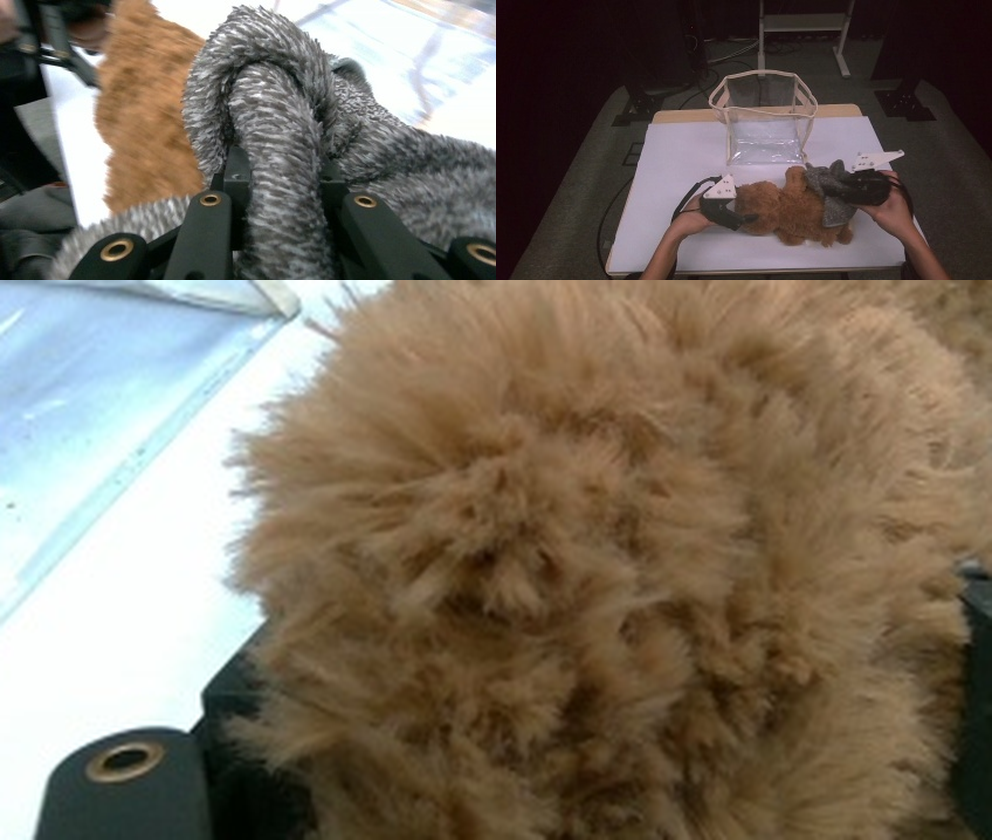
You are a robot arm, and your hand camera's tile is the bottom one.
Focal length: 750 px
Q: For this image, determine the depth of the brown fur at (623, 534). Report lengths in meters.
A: 0.061 meters
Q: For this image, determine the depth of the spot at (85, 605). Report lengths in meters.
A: 0.224 meters
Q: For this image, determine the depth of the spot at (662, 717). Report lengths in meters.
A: 0.061 meters
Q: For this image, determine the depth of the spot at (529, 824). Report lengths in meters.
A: 0.061 meters
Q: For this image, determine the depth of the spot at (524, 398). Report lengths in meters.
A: 0.061 meters
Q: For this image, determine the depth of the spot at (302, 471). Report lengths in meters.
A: 0.062 meters
